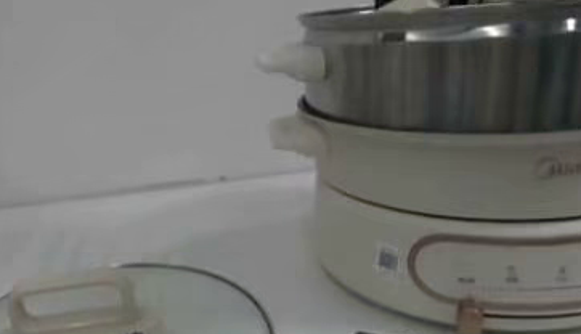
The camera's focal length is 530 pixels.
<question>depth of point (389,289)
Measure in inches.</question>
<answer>15.7</answer>
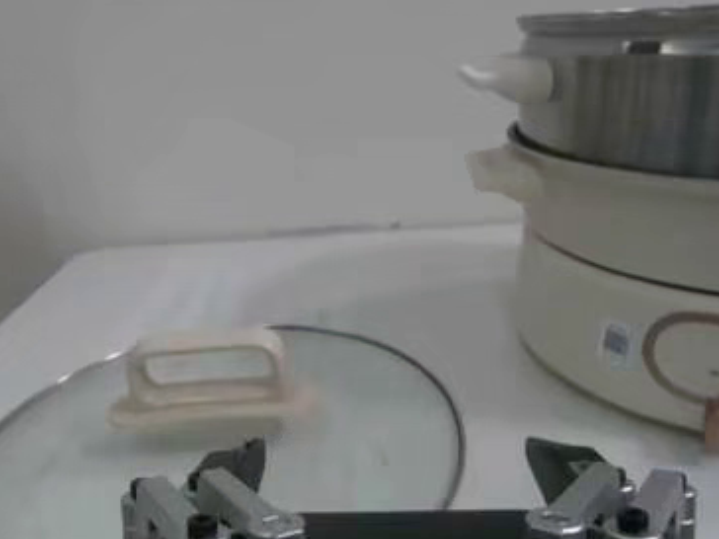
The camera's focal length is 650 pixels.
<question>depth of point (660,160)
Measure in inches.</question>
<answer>12.4</answer>
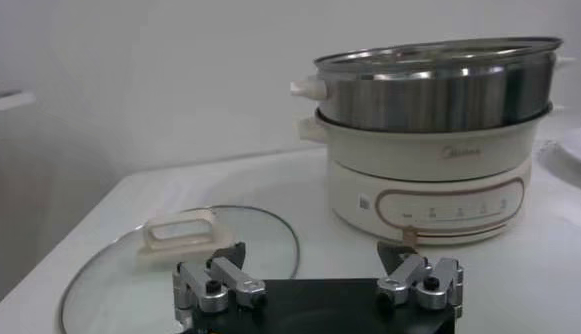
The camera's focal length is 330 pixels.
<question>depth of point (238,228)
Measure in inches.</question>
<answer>19.2</answer>
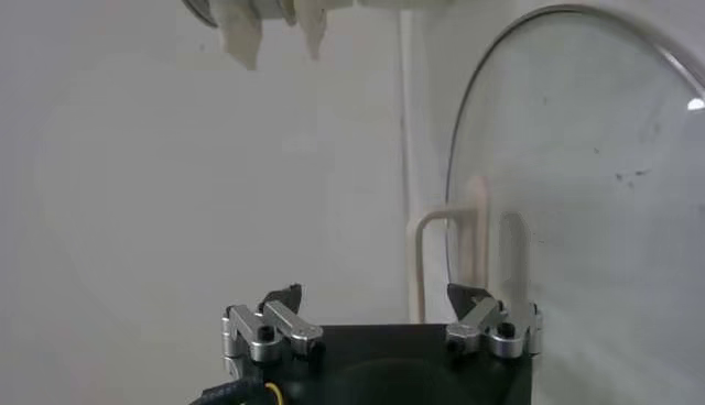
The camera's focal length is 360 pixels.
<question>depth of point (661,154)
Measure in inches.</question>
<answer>4.9</answer>
